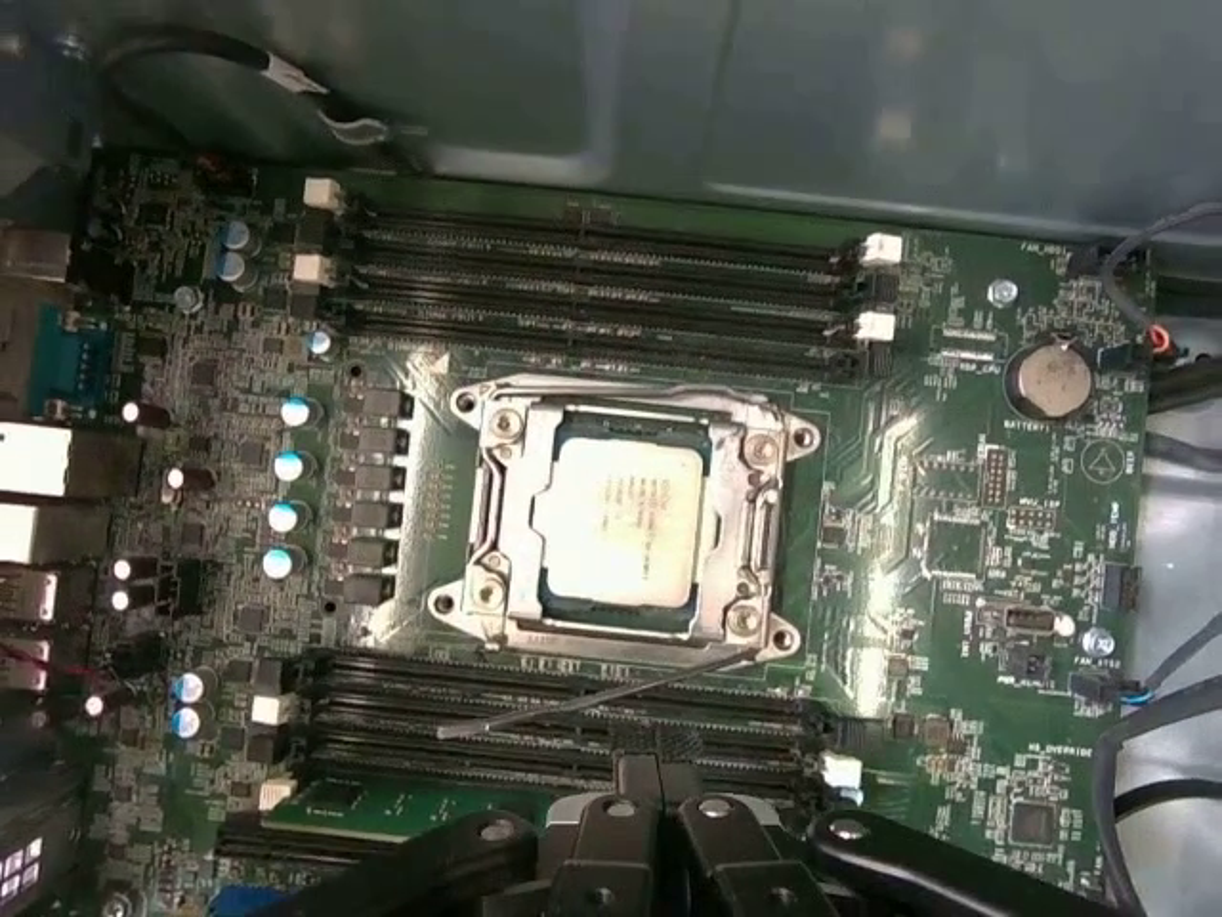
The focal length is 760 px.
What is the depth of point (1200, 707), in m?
0.173
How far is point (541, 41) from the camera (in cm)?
15.2
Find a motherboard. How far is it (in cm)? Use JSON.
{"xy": [499, 447], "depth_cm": 21.0}
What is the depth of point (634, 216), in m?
0.215
